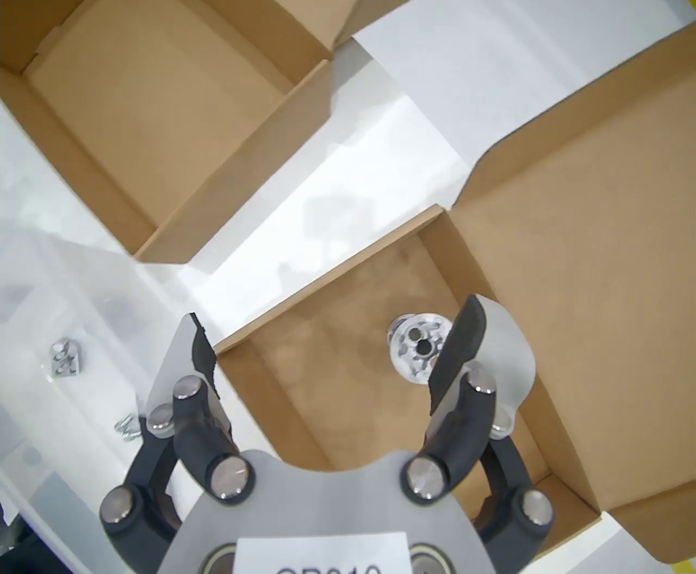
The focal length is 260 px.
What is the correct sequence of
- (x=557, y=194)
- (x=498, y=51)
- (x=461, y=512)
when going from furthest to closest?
(x=498, y=51)
(x=557, y=194)
(x=461, y=512)

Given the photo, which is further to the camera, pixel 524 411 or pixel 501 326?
pixel 524 411

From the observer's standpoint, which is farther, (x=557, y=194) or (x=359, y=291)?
(x=359, y=291)

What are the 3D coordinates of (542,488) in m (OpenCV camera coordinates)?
(0.218, 0.217, 0.256)

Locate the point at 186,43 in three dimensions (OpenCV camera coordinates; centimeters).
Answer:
(-15.9, -25.4, 25.3)

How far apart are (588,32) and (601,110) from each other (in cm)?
111.7

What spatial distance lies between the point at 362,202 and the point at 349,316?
11.3 cm

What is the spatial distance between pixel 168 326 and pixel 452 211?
289 mm

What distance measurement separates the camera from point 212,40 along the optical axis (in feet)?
0.83

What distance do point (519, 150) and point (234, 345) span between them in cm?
24.7

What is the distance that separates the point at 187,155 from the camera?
10.33 inches

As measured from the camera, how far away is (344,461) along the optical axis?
0.878 ft

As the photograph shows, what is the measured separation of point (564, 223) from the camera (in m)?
0.17

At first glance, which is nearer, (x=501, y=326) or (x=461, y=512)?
(x=461, y=512)

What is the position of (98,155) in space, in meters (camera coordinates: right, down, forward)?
(-0.254, -0.137, 0.261)

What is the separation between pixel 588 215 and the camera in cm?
16.4

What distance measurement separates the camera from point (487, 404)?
0.07 metres

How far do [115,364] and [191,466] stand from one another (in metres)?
0.30

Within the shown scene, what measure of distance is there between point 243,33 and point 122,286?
0.29 metres

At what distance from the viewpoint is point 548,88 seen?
2.353ft

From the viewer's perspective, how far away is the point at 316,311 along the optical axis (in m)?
0.26

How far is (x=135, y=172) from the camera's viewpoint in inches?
10.34

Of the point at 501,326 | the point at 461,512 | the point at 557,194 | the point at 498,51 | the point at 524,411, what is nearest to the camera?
the point at 461,512
